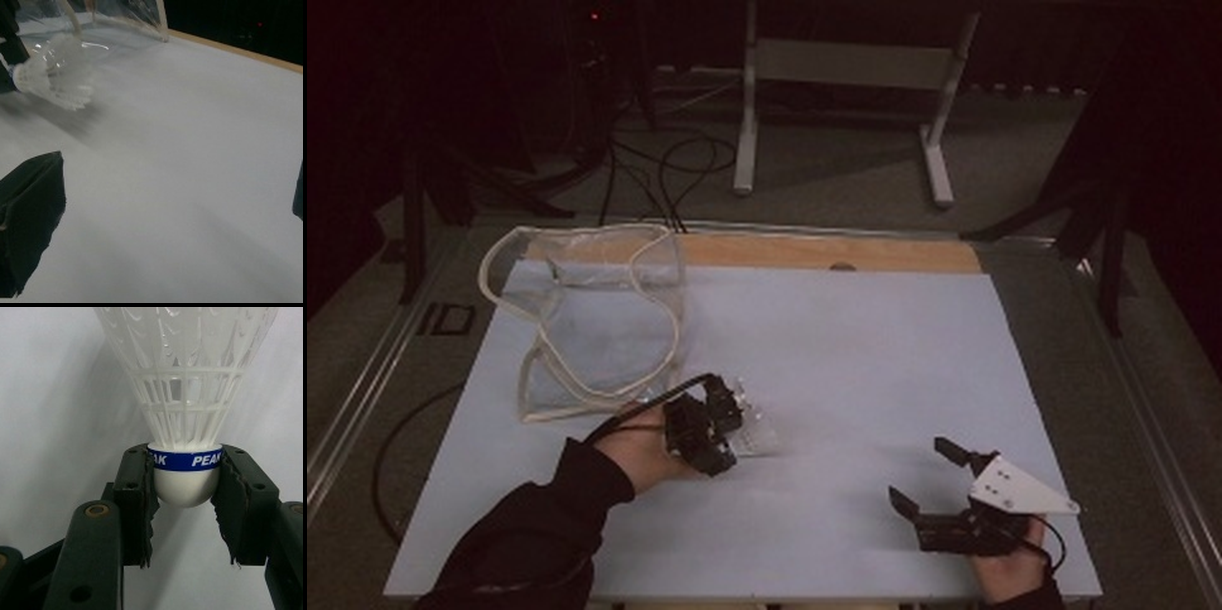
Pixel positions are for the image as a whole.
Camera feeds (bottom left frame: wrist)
Between the shuttlecock at x=183, y=402 and the point at x=27, y=432, which is nearer the lens? Answer in a sentence.
Answer:
In the depth comparison of the point at x=27, y=432 and the shuttlecock at x=183, y=402, the closer one is the shuttlecock at x=183, y=402.
I'd like to know the distance between the shuttlecock at x=183, y=402 and the point at x=245, y=596. Answer in a sentence.
Answer:
Measured point to point, the shuttlecock at x=183, y=402 and the point at x=245, y=596 are 113 mm apart.
Guess how far the point at x=245, y=596 is from the lens. Tell me briefly.
Answer:
The point at x=245, y=596 is at a depth of 138 mm.
Is the point at x=188, y=383 further back in the scene than the point at x=99, y=377? Yes or no?
Answer:
No.
Please tell me the depth of the point at x=128, y=431 as seen from the camera. Answer in a sentence.
Answer:
Along the camera's viewing axis, the point at x=128, y=431 is 140 mm out.
Less than 80 mm from the camera: is that where the point at x=23, y=416 is? Yes or no?
Answer:
No.
What depth does the camera see the point at x=262, y=436 at? Answer in a sentence.
Answer:
The camera sees the point at x=262, y=436 at a depth of 138 mm.
